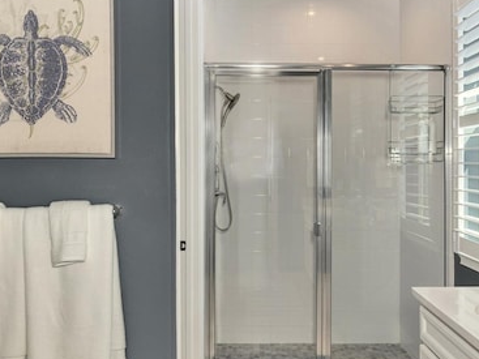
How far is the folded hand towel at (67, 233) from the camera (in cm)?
160.8
